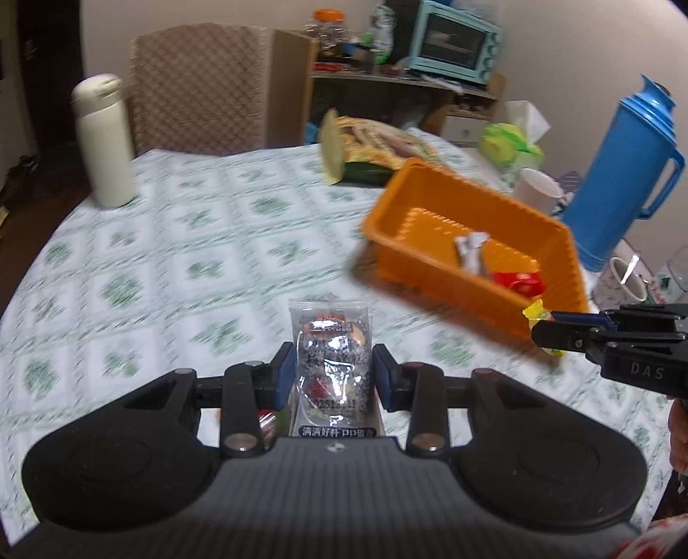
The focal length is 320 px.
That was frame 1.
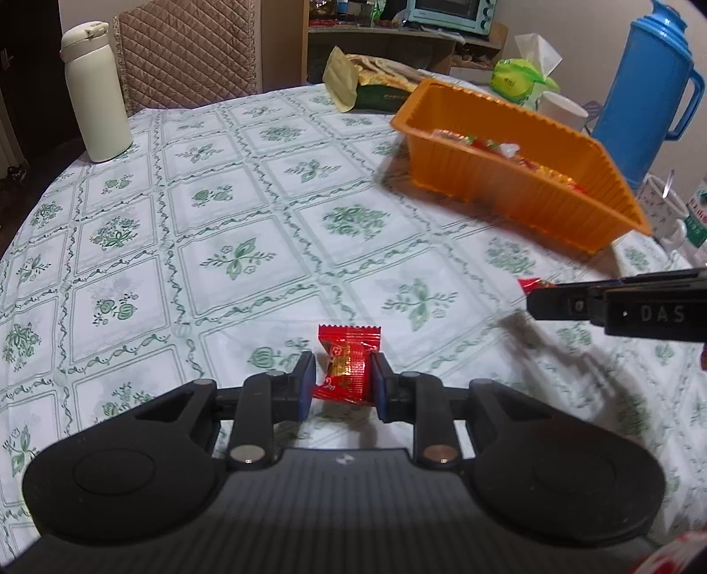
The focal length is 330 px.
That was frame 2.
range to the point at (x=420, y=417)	0.076 m.
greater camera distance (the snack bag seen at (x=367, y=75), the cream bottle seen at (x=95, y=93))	The snack bag.
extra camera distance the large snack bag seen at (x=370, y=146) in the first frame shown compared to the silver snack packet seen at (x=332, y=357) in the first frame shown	0.335 m.
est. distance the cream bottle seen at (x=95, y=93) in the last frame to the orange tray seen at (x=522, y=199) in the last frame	0.476 m.
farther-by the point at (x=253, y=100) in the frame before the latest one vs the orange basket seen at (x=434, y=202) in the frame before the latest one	0.483 m.
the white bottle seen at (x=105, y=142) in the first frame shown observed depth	0.308 m.
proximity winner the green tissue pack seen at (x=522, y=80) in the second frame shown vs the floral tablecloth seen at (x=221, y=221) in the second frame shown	The floral tablecloth.
